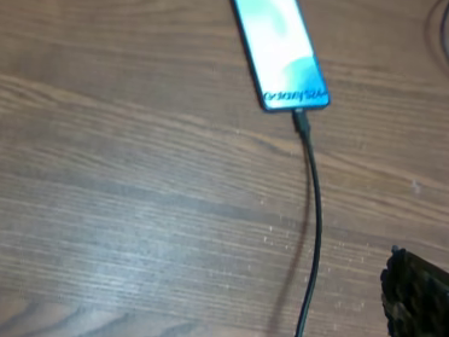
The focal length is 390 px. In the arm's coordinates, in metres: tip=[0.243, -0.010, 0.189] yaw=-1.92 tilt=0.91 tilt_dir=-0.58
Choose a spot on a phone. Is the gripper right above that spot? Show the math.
Phone: pixel (290, 83)
Spot straight below the gripper: (90, 298)
Offset right in the picture: about 0.171 m
Offset up in the picture: about 0.193 m
Picture right, in the arm's axes = (cos(yaw), sin(yaw)) = (cos(-1.92), sin(-1.92)) = (-0.342, -0.940)
Picture up, in the arm's axes = (-sin(yaw), cos(yaw)) = (0.940, -0.342)
Move = offset right * picture right + offset up * picture up = 0.171 * (-0.342, -0.940) + 0.193 * (0.940, -0.342) = (0.123, -0.227) m
Target = tip + move = (0.243, -0.010) + (0.123, -0.227) = (0.366, -0.237) m
Length of the move = sqrt(0.123^2 + (-0.227)^2) = 0.258 m
Lined up (within 0.02 m)? 0.258 >= 0.02, so no
